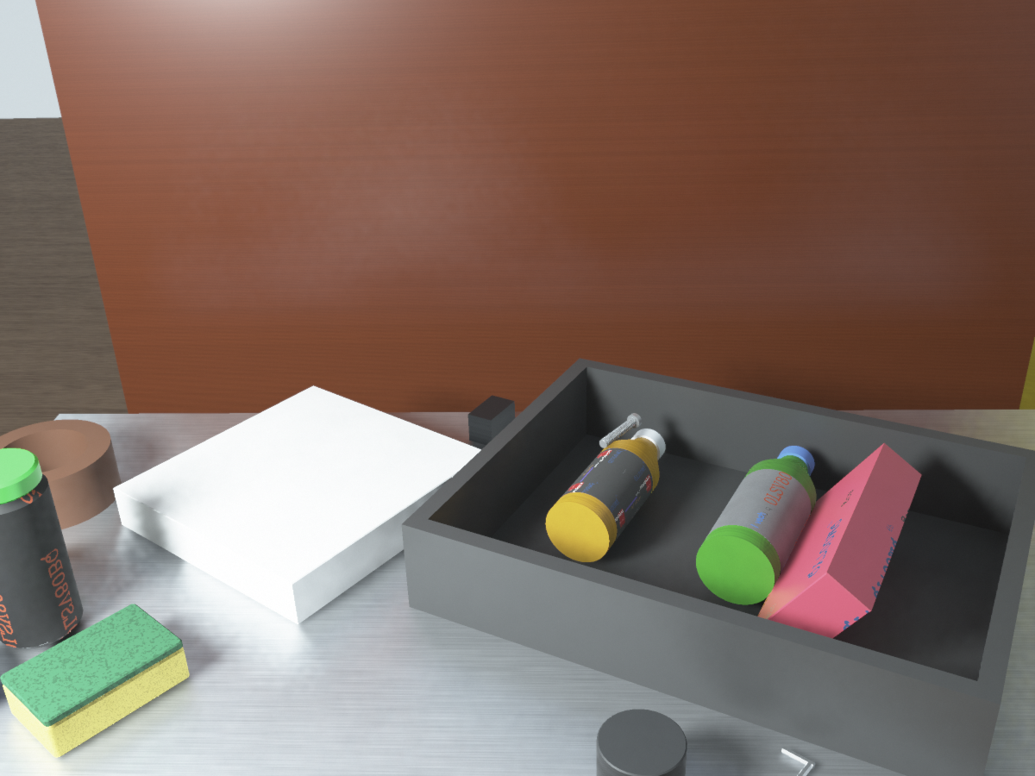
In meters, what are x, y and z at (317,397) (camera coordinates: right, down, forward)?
(-0.191, 0.010, 1.022)

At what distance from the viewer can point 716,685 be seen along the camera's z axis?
2.259 feet

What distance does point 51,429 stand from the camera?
3.152 feet

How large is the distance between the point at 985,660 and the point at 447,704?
0.336m

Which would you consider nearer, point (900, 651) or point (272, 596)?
point (900, 651)

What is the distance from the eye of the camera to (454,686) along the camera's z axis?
0.725 metres

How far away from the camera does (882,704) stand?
0.632 m

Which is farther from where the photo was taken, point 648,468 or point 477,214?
point 477,214

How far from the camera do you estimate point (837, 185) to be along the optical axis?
1.122m

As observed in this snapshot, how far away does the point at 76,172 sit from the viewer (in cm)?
115.0

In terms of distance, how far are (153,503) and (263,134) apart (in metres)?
0.443

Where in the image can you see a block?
[490, 419]

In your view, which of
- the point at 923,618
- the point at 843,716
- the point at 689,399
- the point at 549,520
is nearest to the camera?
the point at 843,716

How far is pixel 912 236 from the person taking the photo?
3.754 feet

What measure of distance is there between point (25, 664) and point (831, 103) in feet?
2.899

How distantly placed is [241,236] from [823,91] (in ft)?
2.085

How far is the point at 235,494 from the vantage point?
875 millimetres

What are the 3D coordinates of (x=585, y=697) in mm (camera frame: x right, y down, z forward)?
(45, 207, 712)
